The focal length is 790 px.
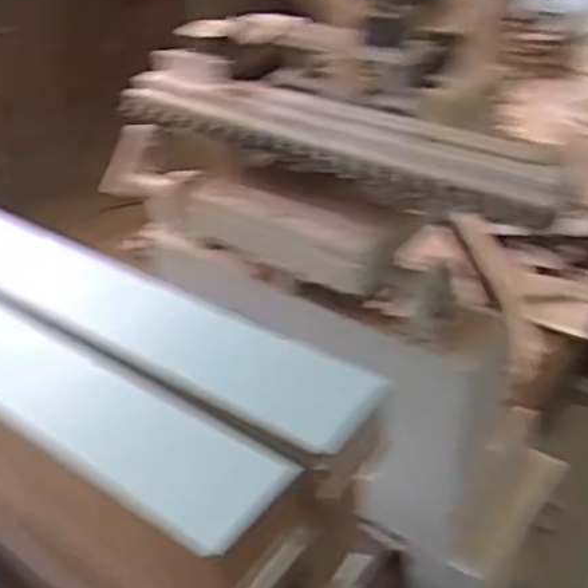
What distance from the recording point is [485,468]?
4.460 feet

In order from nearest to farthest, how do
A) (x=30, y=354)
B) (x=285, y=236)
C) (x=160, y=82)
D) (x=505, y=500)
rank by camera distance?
(x=30, y=354), (x=285, y=236), (x=160, y=82), (x=505, y=500)

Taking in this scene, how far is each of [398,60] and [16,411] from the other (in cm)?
76.0

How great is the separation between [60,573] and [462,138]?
2.264ft

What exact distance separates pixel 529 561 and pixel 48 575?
977 mm

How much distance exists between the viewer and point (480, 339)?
4.263ft

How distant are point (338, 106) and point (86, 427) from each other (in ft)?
2.31

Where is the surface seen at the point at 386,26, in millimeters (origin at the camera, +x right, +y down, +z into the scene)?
(124, -368, 1099)

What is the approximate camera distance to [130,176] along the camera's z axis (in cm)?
137.5

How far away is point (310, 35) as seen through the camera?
1.24 meters

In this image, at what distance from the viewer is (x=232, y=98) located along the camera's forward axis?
1182mm

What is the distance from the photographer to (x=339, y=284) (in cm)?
108.7

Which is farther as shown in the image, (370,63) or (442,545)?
(442,545)

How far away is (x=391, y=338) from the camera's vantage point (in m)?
1.11

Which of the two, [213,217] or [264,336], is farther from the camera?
[213,217]

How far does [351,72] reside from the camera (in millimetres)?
1153

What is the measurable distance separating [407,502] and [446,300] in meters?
0.40

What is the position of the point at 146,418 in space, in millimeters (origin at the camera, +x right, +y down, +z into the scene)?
(-101, 84, 529)

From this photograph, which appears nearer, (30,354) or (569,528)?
(30,354)

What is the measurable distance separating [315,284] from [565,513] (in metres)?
0.65

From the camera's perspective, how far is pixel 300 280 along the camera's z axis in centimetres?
113.6

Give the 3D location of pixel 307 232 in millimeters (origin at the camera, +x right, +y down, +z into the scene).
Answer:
(16, -85, 1092)

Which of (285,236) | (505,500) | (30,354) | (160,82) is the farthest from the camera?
(505,500)
